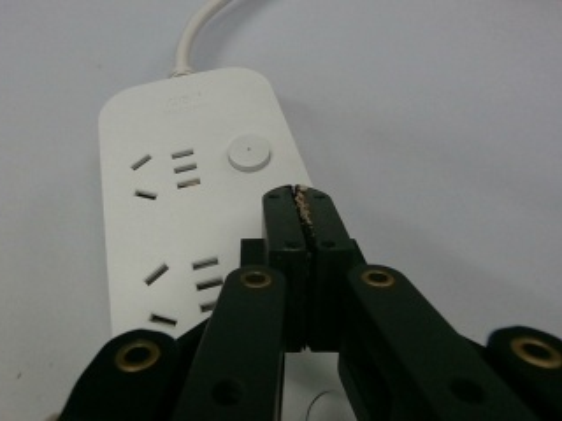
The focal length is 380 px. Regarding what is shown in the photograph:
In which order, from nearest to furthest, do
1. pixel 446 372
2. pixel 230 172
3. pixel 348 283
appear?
pixel 446 372
pixel 348 283
pixel 230 172

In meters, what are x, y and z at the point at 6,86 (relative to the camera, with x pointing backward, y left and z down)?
(-0.189, 0.142, -0.064)

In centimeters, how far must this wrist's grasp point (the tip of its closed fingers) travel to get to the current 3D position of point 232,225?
1.8

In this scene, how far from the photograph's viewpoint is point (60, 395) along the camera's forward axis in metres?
0.116

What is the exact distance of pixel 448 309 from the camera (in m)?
0.134

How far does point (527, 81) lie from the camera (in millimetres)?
195

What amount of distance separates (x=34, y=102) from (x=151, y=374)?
18.4cm

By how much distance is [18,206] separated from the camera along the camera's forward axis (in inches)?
5.98

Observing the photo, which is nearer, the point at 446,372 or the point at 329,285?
the point at 446,372

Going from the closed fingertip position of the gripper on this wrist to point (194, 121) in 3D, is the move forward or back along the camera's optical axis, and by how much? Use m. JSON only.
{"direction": "forward", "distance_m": 0.023}

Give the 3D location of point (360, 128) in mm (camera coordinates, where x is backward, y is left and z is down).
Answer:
(-176, -36, -37)

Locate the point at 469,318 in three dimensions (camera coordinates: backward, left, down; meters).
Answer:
(-0.133, -0.064, 0.037)

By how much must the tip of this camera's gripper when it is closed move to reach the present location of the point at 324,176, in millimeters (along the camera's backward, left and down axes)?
(-50, -15, -21)

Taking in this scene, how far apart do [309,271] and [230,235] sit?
38 mm

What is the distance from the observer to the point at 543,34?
0.214m

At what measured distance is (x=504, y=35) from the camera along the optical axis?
213mm

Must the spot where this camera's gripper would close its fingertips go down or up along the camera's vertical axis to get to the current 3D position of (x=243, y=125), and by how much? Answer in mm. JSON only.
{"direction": "up", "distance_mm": 37}

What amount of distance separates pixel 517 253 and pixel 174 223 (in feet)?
0.408

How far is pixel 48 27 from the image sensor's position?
216mm

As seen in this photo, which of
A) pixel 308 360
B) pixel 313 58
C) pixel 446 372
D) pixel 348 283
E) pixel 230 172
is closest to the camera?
pixel 446 372

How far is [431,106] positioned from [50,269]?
0.179 m

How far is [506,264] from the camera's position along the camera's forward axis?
143mm

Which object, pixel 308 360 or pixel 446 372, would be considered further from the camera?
pixel 308 360

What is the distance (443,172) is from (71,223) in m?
0.155

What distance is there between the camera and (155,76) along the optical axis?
0.636 feet

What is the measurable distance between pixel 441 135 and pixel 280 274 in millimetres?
131

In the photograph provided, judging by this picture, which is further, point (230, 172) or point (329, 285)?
point (230, 172)
